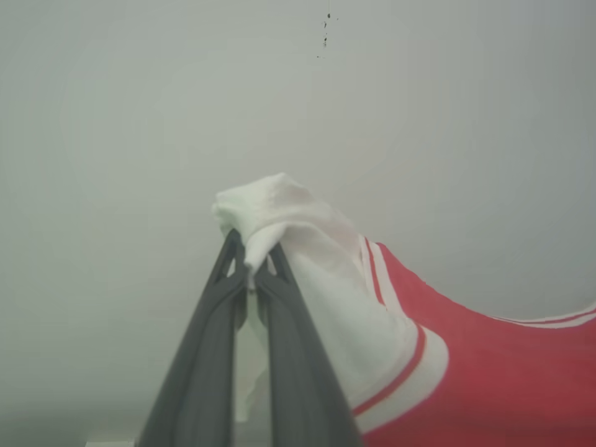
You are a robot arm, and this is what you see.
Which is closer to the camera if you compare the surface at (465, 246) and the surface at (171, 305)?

It looks like the surface at (171, 305) is nearer.

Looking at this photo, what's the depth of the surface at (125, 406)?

Estimated at 49.5 centimetres.

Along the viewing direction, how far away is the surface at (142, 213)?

I'd estimate 39.2 centimetres.

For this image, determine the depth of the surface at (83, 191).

Roughly 36.7 centimetres from the viewpoint.

